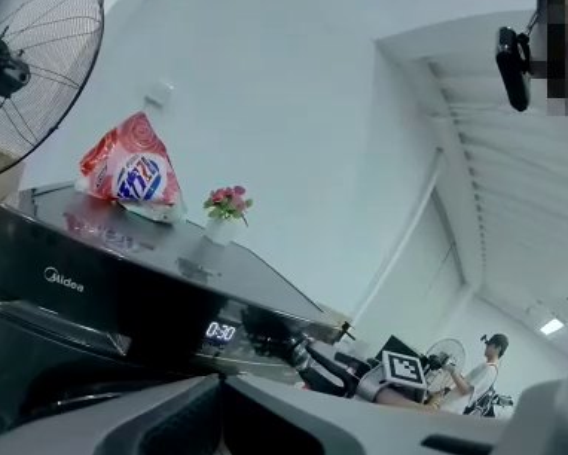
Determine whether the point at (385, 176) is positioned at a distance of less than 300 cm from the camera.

Yes

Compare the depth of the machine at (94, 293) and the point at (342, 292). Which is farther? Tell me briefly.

It would be the point at (342, 292).

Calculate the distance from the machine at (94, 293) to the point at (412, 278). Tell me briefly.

Looks like 309.4 cm.

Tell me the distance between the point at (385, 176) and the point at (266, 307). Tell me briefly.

It comes to 161.5 cm.

